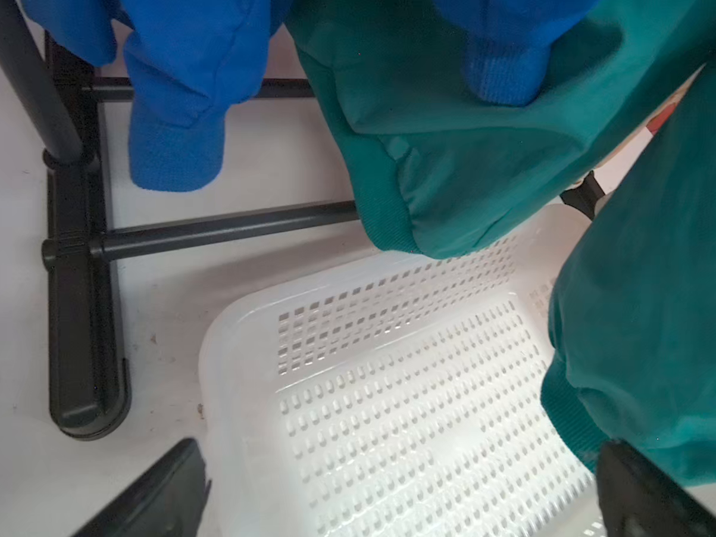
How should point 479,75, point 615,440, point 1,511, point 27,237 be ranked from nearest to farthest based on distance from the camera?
point 615,440
point 479,75
point 1,511
point 27,237

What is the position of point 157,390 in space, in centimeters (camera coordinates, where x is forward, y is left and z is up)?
(31.2, 14.3, -8.1)

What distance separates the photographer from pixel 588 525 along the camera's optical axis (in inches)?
12.90

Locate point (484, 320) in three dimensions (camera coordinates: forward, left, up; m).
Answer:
(0.399, -0.131, -0.048)

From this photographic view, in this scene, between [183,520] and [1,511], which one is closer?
[183,520]

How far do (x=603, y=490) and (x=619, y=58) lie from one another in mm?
117

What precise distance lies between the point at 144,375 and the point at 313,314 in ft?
0.449

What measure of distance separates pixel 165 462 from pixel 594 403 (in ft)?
0.563

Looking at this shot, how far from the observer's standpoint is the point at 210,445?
21.5 cm

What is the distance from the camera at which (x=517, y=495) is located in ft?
1.103

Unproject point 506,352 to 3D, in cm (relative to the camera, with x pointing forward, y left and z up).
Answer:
(39.0, -14.9, -7.7)

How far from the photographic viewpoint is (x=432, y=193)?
24.0cm

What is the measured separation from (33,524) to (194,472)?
0.246 m

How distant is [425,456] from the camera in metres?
0.333

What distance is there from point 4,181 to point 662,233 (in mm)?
448

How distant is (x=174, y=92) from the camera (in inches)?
6.05

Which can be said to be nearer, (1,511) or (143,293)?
(1,511)

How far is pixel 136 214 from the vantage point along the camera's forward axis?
0.359 metres

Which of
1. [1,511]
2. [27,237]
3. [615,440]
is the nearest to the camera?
[615,440]

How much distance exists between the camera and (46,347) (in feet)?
1.003

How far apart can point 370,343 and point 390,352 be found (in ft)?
0.076

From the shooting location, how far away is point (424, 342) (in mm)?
374

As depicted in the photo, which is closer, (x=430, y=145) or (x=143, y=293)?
(x=430, y=145)
